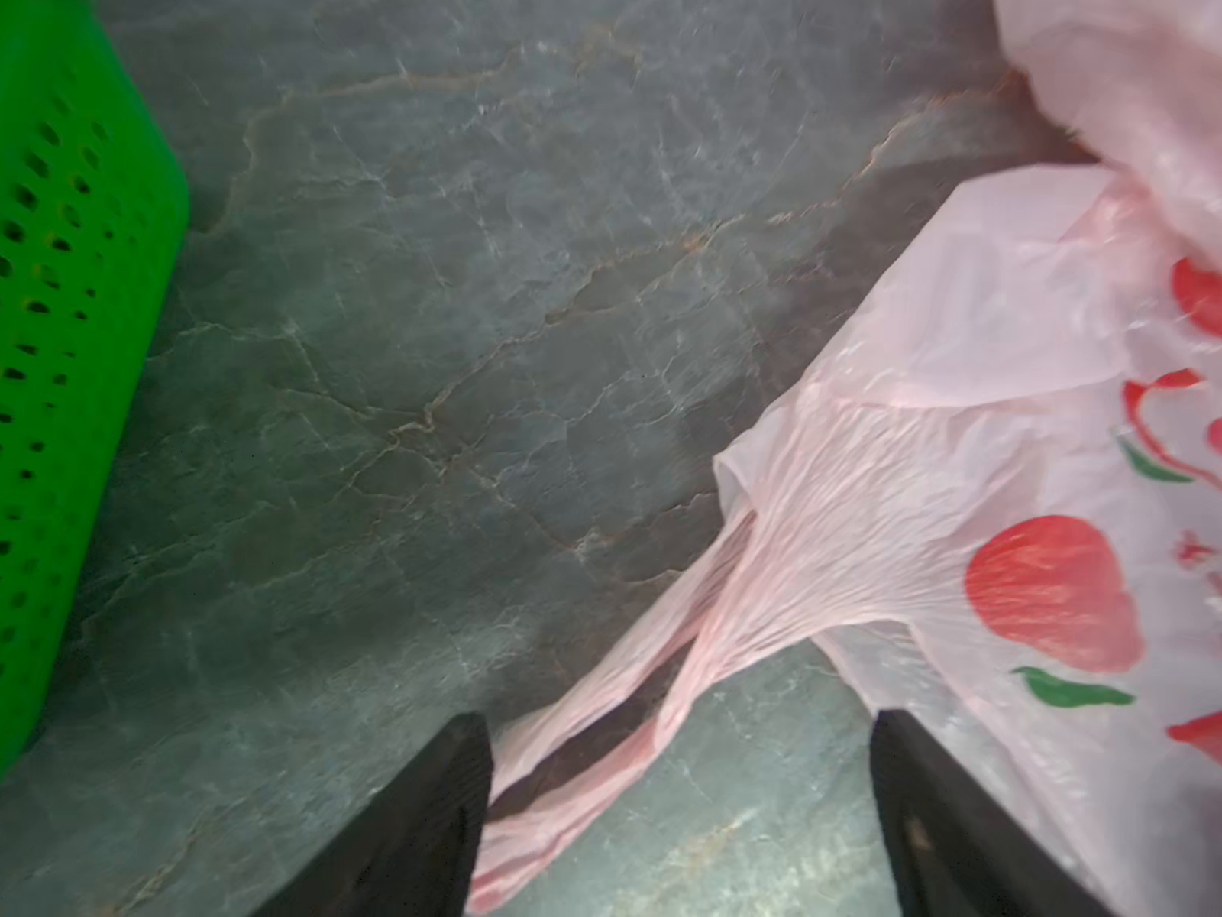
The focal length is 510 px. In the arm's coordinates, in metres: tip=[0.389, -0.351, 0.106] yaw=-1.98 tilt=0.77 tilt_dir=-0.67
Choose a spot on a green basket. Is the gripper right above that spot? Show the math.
Green basket: pixel (60, 212)
Spot straight below the gripper: (611, 680)
Offset right in the image ≈ -0.138 m
Offset up in the image ≈ 0.107 m
Image right, in the arm's axes = (cos(yaw), sin(yaw)) = (cos(-1.98), sin(-1.98)) = (-0.398, -0.917)
Image up, in the arm's axes = (-sin(yaw), cos(yaw)) = (0.917, -0.398)
Move = offset right · image right + offset up · image up = -0.138 · (-0.398, -0.917) + 0.107 · (0.917, -0.398) = (0.153, 0.084) m
Target = tip + move = (0.389, -0.351) + (0.153, 0.084) = (0.542, -0.267) m
Distance to move = √(0.153² + 0.084²) = 0.175 m
Lined up (within 0.02 m)? 0.175 ≥ 0.02, so no
